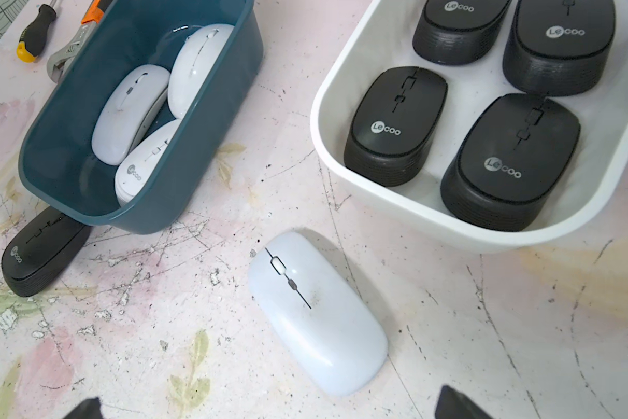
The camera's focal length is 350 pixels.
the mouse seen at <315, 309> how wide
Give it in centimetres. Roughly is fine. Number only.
6

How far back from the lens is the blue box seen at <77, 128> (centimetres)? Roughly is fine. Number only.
35

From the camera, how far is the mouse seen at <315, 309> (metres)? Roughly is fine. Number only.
0.23

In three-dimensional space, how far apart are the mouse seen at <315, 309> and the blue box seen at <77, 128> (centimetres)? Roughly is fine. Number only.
29

